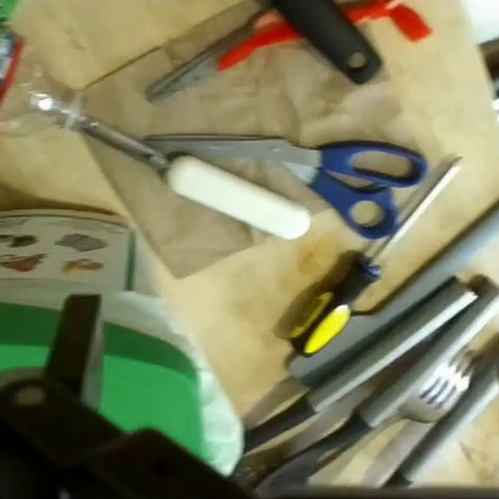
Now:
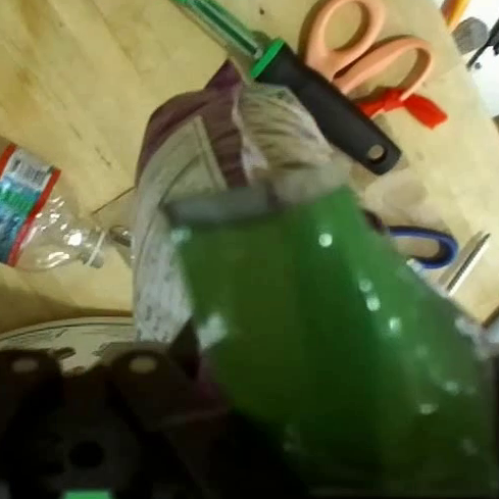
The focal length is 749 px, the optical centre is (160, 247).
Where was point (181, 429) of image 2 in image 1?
on the gripper
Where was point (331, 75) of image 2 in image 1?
out of view
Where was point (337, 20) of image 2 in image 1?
out of view
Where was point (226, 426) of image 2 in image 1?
on the gripper
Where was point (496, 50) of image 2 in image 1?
out of view
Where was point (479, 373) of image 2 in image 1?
on the gripper
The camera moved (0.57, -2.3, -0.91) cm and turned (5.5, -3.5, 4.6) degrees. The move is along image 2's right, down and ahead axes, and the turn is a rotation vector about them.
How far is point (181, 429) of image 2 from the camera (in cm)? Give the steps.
In image 1: it moves with the camera, so can't triangulate
Depth ≈ 10.0 cm
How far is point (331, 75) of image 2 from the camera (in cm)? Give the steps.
In image 1: out of view, so can't triangulate
Depth ≈ 49.3 cm
